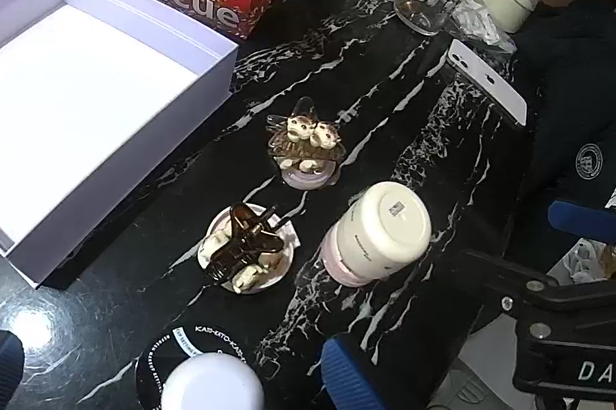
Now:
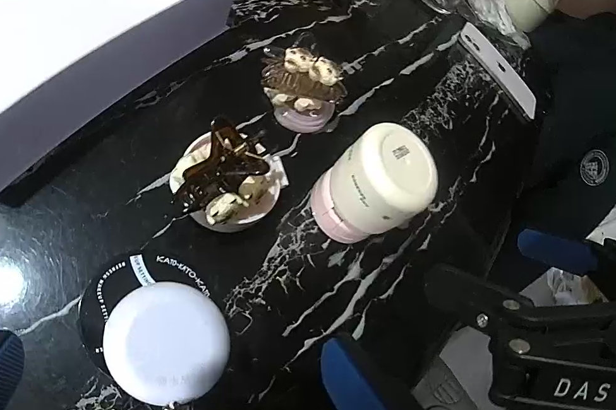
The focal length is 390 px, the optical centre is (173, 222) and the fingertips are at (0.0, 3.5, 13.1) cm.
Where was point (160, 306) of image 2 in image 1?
[207, 373]
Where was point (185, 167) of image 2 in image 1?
[212, 250]
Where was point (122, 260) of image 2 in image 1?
[166, 333]
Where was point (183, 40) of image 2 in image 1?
[193, 117]
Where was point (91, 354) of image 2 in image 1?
out of view
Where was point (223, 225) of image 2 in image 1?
[248, 291]
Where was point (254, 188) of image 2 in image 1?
[272, 258]
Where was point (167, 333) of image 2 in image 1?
[214, 394]
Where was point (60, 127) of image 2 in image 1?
[94, 215]
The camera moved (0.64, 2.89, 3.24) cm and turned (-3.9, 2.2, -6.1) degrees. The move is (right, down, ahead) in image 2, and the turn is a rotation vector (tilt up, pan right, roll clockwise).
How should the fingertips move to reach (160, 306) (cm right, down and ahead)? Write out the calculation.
Match in image 1: (207, 373)
Lens distortion: too large to triangulate
Depth ≈ 14.5 cm
Right of the camera = (x - centre x) · depth / focal length = (160 - 173) · 14.5 / 390 = -0.5 cm
Down from the camera = (y - centre y) · depth / focal length = (306 - 222) · 14.5 / 390 = 3.1 cm
From the fingertips = (right, down, depth) - fingertips = (-0.5, 3.1, 14.5) - (0.0, 3.5, 13.1) = (-0.5, -0.4, 1.4) cm
Between the fingers? maybe
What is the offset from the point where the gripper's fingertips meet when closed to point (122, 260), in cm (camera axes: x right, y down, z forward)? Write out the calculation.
Match in image 1: (166, 333)
Lens distortion: too large to triangulate
Depth ≈ 18.4 cm
Right of the camera = (x - centre x) · depth / focal length = (122 - 173) · 18.4 / 390 = -2.4 cm
Down from the camera = (y - centre y) · depth / focal length = (260 - 222) · 18.4 / 390 = 1.8 cm
From the fingertips = (right, down, depth) - fingertips = (-2.4, 1.8, 18.4) - (0.0, 3.5, 13.1) = (-2.4, -1.7, 5.3) cm
Between the fingers? no
